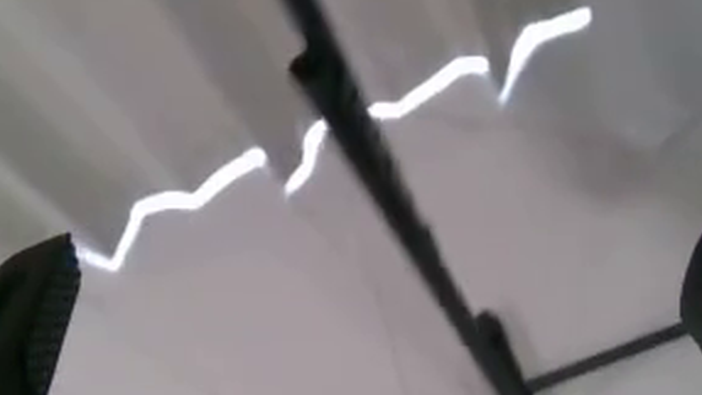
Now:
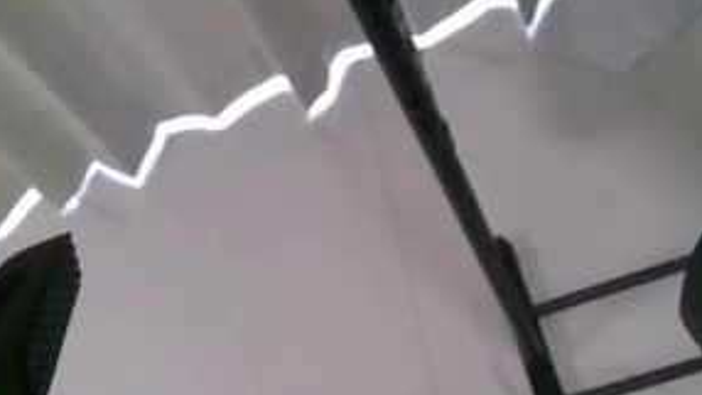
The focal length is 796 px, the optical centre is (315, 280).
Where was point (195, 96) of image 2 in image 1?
[170, 175]
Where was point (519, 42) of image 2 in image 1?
[492, 108]
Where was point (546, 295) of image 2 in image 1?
[538, 370]
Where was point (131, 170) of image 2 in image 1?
[108, 252]
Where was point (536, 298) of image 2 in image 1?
[528, 373]
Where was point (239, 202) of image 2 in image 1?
[220, 281]
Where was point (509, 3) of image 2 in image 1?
[481, 69]
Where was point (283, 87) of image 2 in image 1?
[258, 161]
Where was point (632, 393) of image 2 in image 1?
out of view
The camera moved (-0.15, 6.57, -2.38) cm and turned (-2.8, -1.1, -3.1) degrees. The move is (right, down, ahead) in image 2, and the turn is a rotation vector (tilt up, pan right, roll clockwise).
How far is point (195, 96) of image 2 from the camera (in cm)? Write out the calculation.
Same point in image 1: (170, 175)
Lens distortion: small
With the camera's turn undone = (170, 175) rotated by (2.8, 1.1, 3.1) degrees = (192, 128)
Disparity in y = 128 − 96 = 32 px
Pixels from centre = 128 − 280 = -152 px
Depth = (focal length × move down − pixels from centre × move ahead) / disparity = (796 × 6.57 − (-152) × (-2.38)) / 32 = (5229.72 − 361.76) / 32 = 4867.96 / 32 = 152.1 cm
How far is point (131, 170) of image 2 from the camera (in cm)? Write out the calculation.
Same point in image 1: (108, 252)
Lens distortion: small
With the camera's turn undone = (108, 252) rotated by (2.8, 1.1, 3.1) degrees = (126, 202)
Disparity in y = 202 − 170 = 32 px
Pixels from centre = 202 − 280 = -78 px
Depth = (focal length × move down − pixels from centre × move ahead) / disparity = (796 × 6.57 − (-78) × (-2.38)) / 32 = (5229.72 − 185.64) / 32 = 5044.08 / 32 = 157.6 cm
